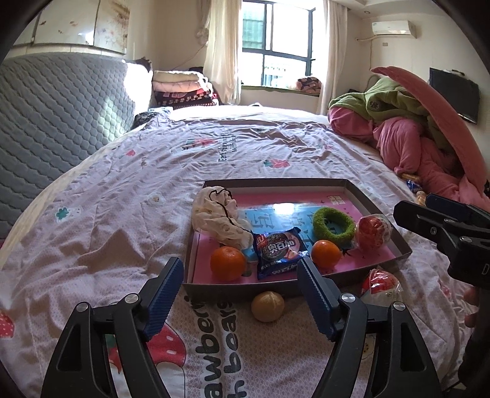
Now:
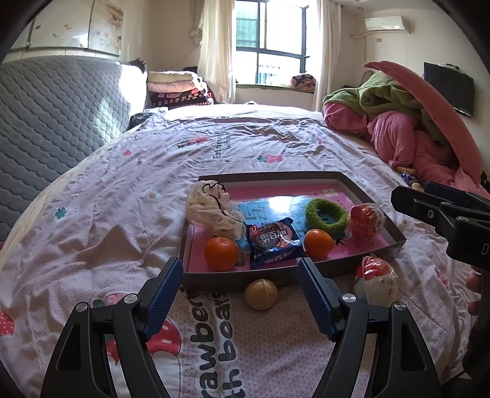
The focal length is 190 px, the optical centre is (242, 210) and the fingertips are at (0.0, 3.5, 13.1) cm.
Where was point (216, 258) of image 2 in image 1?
[222, 268]
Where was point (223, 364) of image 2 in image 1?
[229, 376]
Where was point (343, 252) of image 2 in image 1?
[350, 263]
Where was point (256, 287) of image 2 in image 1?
[263, 300]
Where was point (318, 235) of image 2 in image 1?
[326, 247]
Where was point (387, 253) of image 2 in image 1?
[392, 265]
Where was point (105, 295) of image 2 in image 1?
[108, 303]
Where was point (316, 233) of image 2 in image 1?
[324, 244]
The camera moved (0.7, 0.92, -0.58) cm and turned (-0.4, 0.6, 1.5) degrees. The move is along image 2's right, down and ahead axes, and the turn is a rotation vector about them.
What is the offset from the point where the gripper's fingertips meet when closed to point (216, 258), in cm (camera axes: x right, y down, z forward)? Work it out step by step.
In image 1: (222, 268)
Lens distortion: small
Corrected for the turn = (222, 268) rotated by (0.4, -0.6, -1.5) degrees = (222, 267)
Disparity in y = 267 - 258 = 9 px, too small to triangulate
Estimated depth ~ 19.8 cm
Right of the camera ~ -2.8 cm
Down from the camera ~ 5.2 cm
Offset = (right, down, depth) - fingertips = (-2.8, 5.2, 19.8) - (0.0, 3.5, 13.1) = (-2.8, 1.7, 6.7) cm
Between the fingers? no
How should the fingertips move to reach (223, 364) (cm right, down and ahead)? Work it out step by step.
In image 1: (229, 376)
Lens distortion: too large to triangulate
Estimated depth ~ 11.9 cm
Right of the camera ~ -1.5 cm
Down from the camera ~ 12.9 cm
Offset = (right, down, depth) - fingertips = (-1.5, 12.9, 11.9) - (0.0, 3.5, 13.1) = (-1.5, 9.4, -1.2) cm
Between the fingers? no
